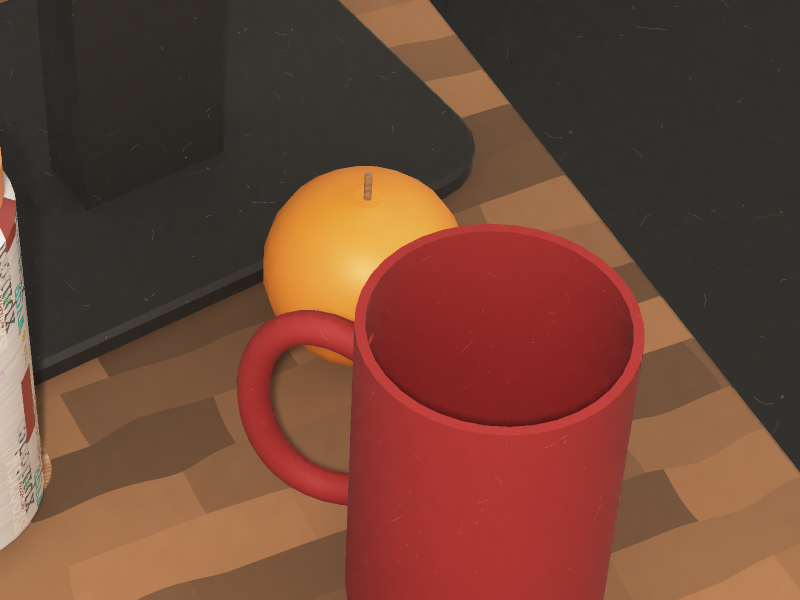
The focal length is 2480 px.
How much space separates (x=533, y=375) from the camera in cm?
73.9

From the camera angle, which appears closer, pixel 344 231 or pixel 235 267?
pixel 344 231

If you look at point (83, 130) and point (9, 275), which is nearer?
point (9, 275)

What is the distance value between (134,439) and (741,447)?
195mm

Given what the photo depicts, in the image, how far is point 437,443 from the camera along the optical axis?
65.5cm

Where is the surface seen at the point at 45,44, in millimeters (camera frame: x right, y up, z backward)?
(-117, 84, -815)

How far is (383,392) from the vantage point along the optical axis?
65.9 cm

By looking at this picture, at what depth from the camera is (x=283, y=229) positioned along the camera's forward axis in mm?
788

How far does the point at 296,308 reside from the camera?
0.78 metres

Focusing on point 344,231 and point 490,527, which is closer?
point 490,527

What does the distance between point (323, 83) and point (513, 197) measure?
8.3 centimetres

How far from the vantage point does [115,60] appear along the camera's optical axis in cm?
80.9

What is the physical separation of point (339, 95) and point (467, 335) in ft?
0.61

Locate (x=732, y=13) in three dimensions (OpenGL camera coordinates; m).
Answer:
(0.324, 0.279, -2.411)

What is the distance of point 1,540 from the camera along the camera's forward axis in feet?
2.45

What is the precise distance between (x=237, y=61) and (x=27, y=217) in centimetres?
10.8

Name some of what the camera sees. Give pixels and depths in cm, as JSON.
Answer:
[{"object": "mug", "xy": [481, 363], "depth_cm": 74.0}]

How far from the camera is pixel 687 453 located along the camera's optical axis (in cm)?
79.5
